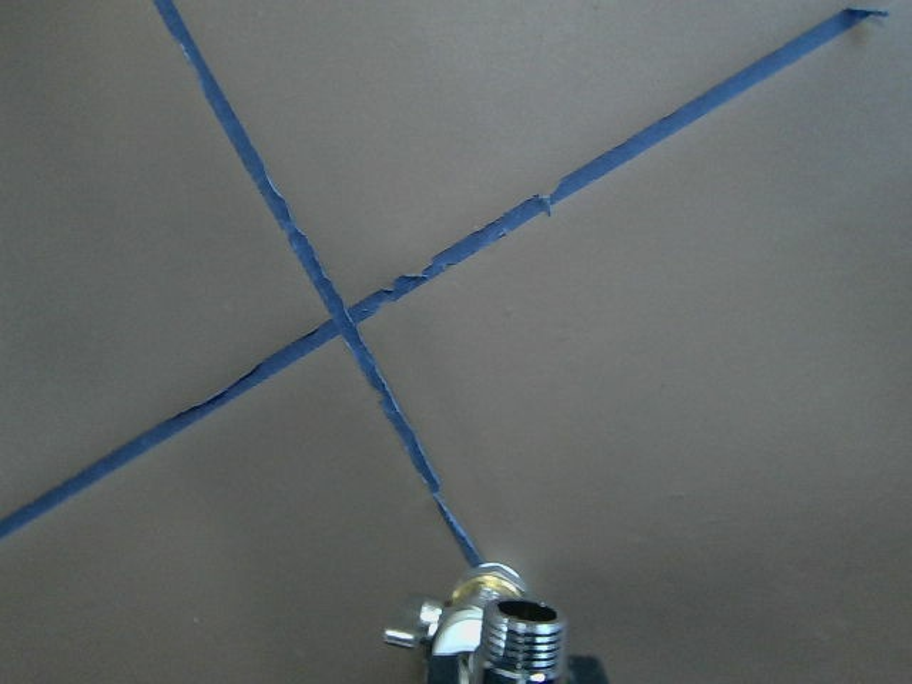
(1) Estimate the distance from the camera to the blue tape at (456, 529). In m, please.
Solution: approx. 0.349m
